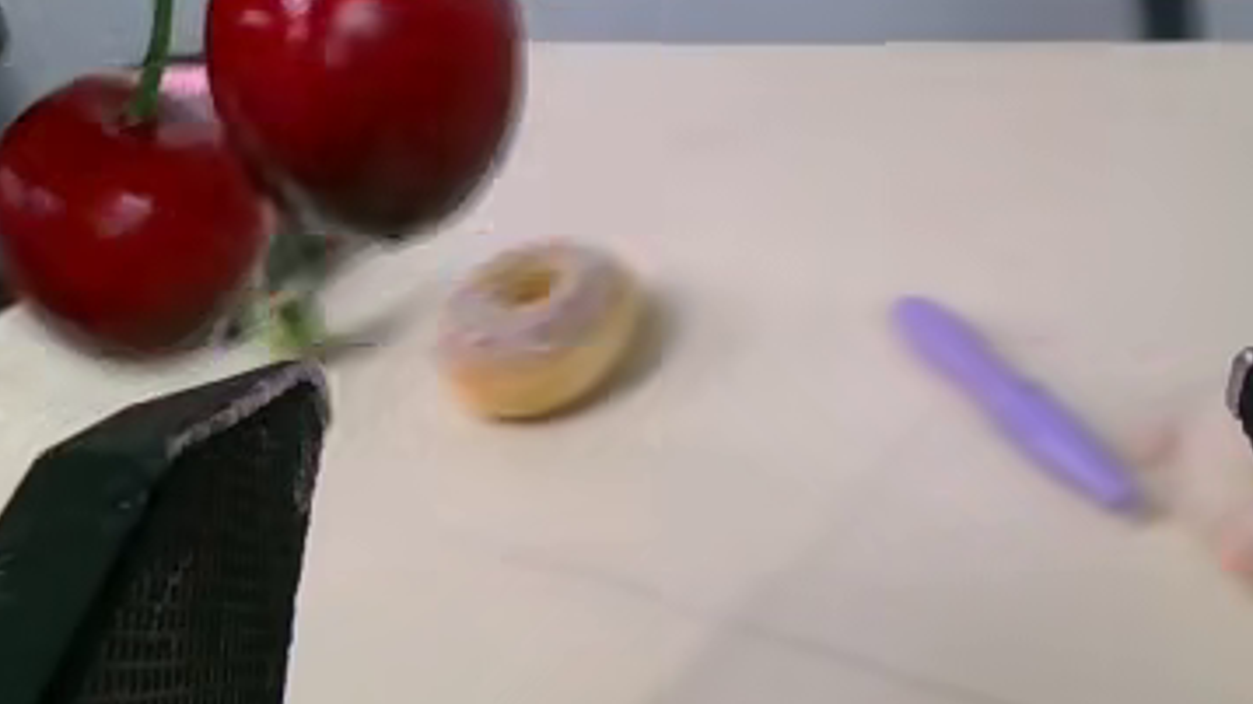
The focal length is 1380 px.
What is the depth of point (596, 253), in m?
0.53
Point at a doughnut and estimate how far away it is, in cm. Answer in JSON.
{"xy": [540, 323], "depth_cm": 49.4}
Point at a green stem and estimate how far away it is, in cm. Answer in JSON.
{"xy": [138, 106], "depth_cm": 14.8}
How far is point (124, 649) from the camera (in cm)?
6.5
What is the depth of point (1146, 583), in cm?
34.9
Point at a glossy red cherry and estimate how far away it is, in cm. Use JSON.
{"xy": [362, 47], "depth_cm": 12.2}
